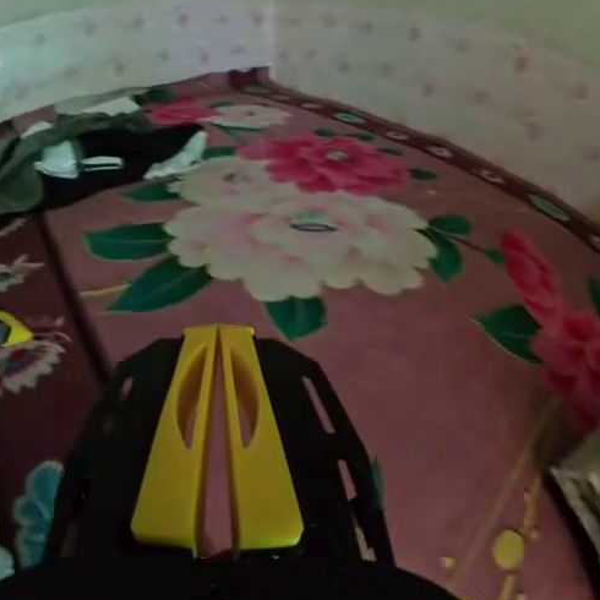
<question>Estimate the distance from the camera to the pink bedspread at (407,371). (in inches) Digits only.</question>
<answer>24.0</answer>
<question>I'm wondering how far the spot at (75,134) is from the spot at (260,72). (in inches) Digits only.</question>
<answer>77.9</answer>
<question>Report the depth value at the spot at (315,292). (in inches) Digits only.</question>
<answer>28.5</answer>
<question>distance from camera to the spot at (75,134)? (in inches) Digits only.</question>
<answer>38.7</answer>
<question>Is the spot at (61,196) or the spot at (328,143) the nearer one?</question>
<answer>spot at (61,196)</answer>
